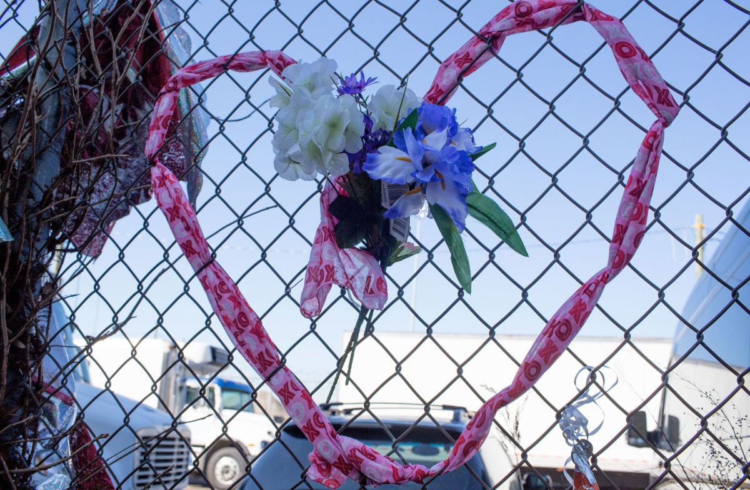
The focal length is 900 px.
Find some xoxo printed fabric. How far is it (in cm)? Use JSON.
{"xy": [340, 267], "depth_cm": 120.5}
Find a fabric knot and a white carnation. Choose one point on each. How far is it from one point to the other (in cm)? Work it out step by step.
Fabric knot: pixel (363, 467), depth ≈ 118.4 cm
White carnation: pixel (390, 105), depth ≈ 118.7 cm
Difference across the image ≈ 47.6 cm
Depth difference = 118.7 - 118.4 = 0.3 cm
Straight-line distance = √(difference across the image² + depth difference²) = √(47.6² + 0.3²) = 47.6 cm
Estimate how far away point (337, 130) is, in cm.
115.1
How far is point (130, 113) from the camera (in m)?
1.79
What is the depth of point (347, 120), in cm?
114.7
